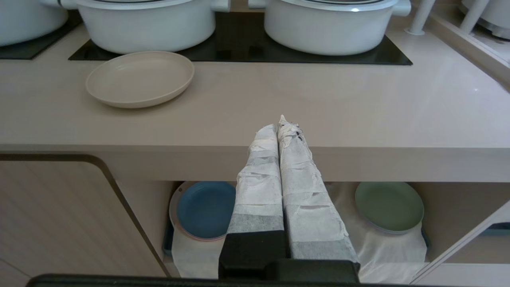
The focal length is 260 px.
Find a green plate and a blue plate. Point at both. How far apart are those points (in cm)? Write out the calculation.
Green plate: at (389, 206), depth ≈ 77.3 cm
Blue plate: at (205, 209), depth ≈ 76.1 cm
Offset in the image plane ≈ 55.7 cm
Depth offset = 77.3 − 76.1 = 1.2 cm
Straight-line distance = √(offset in the image plane² + depth offset²) = √(55.7² + 1.2²) = 55.7 cm
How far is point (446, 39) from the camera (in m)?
0.673
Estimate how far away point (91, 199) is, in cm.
45.5
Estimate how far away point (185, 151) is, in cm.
38.1
